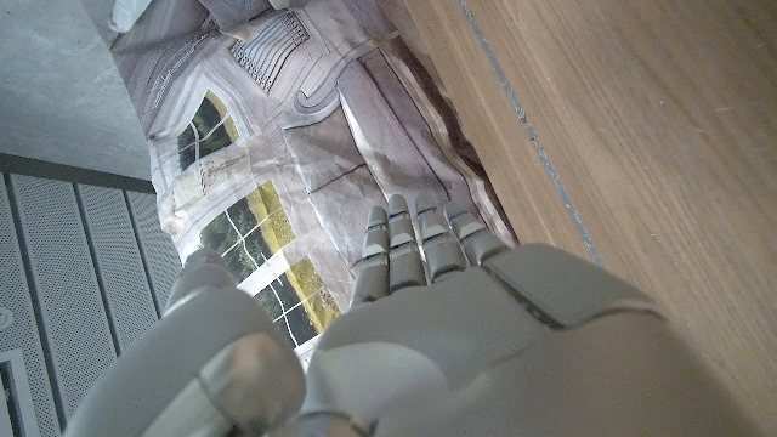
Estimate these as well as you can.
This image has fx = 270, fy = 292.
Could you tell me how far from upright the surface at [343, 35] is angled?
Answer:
about 10°
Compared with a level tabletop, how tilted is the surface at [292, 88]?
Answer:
about 68°
